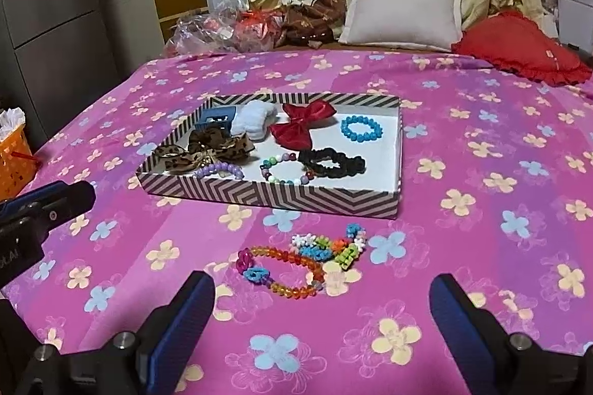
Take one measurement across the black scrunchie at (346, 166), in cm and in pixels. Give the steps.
Physical size ~ 8.1 cm
Edges: (297, 159), (365, 165)
Size in pixels = sqrt((365 - 297)**2 + (165 - 159)**2) = 68 px
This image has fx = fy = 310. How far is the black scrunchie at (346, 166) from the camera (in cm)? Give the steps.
Depth = focal length * physical size / size in pixels = 310 * 8.1 / 68 = 36.9 cm
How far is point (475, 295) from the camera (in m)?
0.231
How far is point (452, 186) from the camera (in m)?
0.340
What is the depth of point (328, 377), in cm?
19.8
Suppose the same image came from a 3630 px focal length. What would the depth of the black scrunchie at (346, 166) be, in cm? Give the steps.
Depth = focal length * physical size / size in pixels = 3630 * 8.1 / 68 = 432.4 cm
